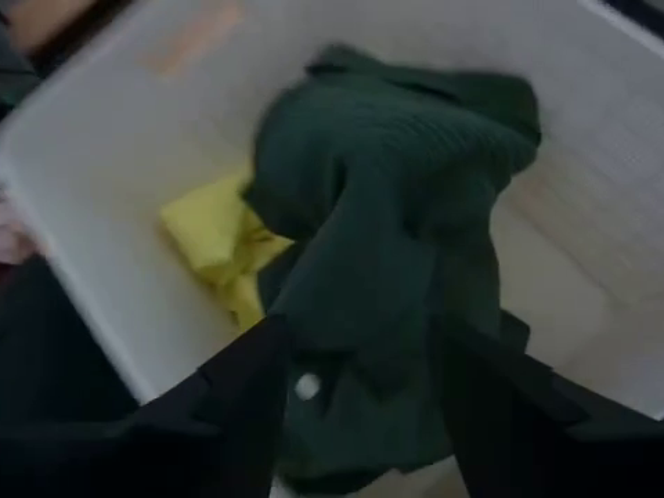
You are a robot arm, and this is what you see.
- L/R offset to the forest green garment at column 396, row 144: right 3.3 centimetres
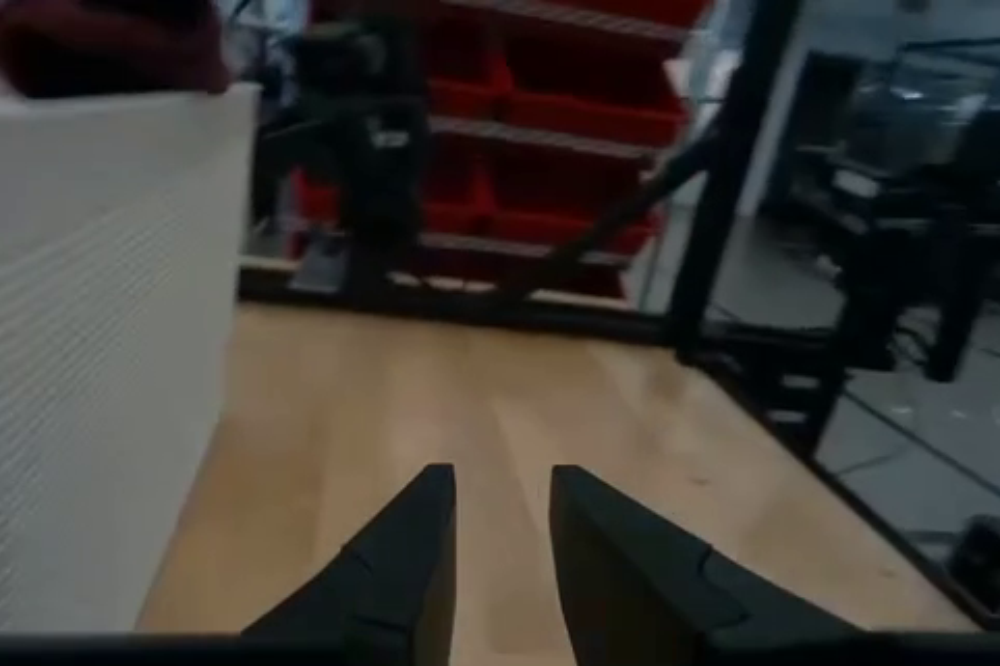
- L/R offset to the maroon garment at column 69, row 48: left 13.5 centimetres
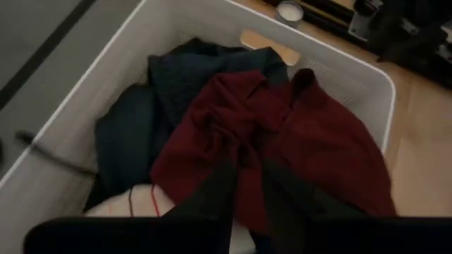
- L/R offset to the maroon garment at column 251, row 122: right 1.1 centimetres
